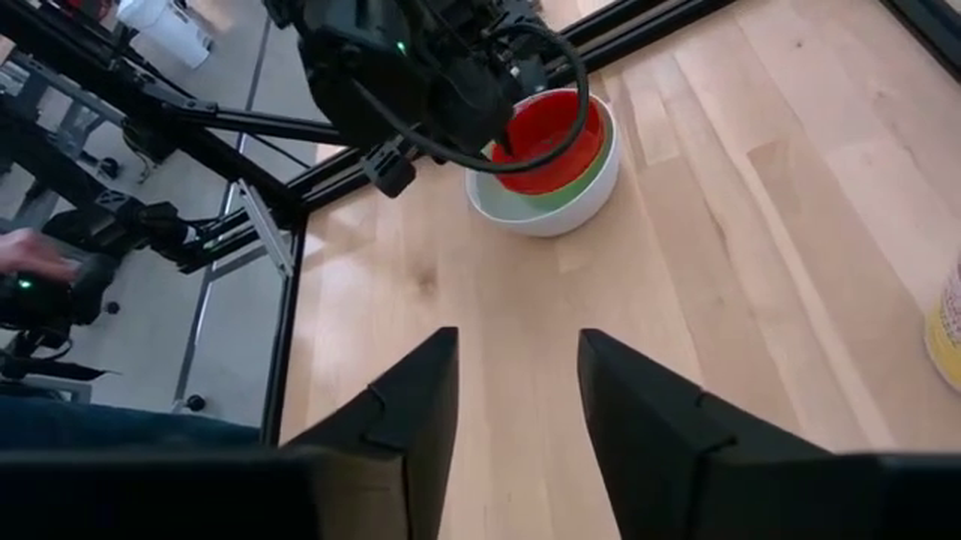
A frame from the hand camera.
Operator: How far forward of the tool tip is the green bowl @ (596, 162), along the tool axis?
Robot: It's 14.3 in.
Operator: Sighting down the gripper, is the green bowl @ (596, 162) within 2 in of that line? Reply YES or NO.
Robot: NO
